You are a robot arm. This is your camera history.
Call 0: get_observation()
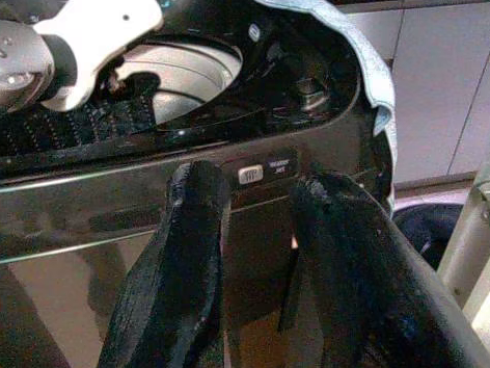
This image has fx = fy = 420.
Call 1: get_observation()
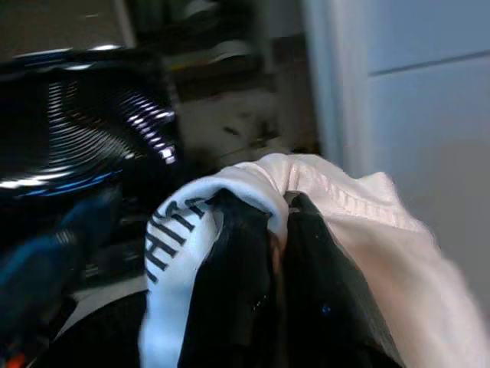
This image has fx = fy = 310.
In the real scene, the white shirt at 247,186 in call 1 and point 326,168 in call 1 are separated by 6.6 centimetres, point to point.
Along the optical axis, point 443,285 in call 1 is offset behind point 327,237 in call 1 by 2.3 centimetres.
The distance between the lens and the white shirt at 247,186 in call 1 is 8.2 centimetres.
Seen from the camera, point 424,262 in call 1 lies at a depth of 9.8 centimetres.
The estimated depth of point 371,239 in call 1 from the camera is 10.5 centimetres.
